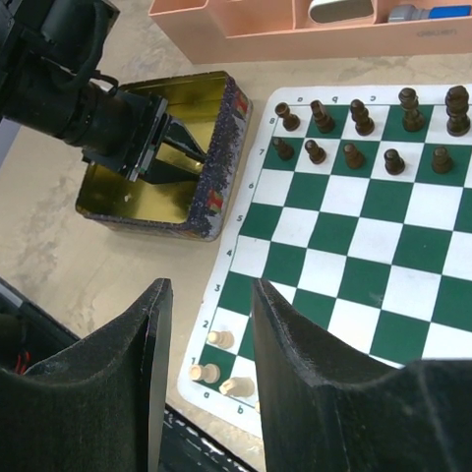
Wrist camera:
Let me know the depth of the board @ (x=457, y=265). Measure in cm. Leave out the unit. 32.0
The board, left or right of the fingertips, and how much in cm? 18.4 to the right
